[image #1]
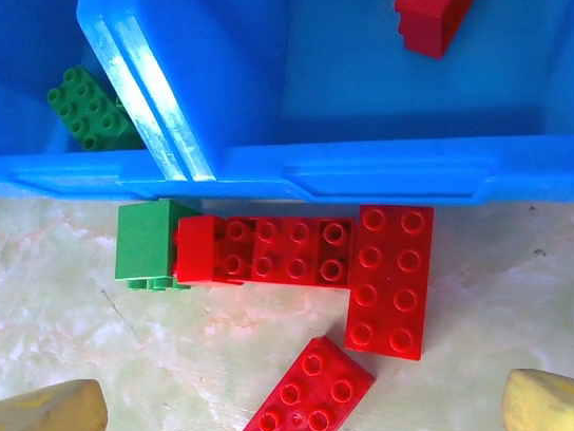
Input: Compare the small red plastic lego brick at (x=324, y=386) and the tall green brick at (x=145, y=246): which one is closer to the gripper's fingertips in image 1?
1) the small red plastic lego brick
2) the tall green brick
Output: 1
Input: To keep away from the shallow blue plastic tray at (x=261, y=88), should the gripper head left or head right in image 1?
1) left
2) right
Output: 2
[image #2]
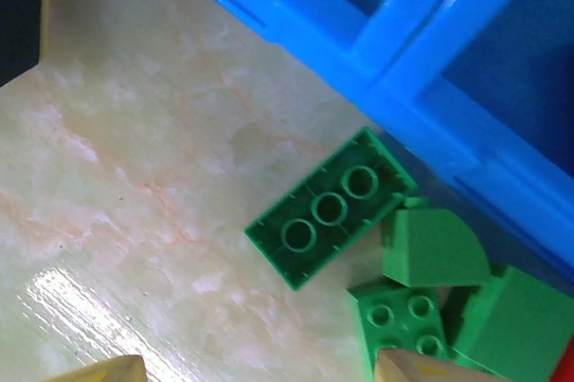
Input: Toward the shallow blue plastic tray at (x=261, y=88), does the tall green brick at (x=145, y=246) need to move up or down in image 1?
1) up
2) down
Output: 1
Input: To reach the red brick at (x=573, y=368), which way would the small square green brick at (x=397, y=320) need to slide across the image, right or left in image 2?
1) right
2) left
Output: 1
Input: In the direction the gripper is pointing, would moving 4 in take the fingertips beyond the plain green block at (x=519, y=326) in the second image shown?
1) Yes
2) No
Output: 1
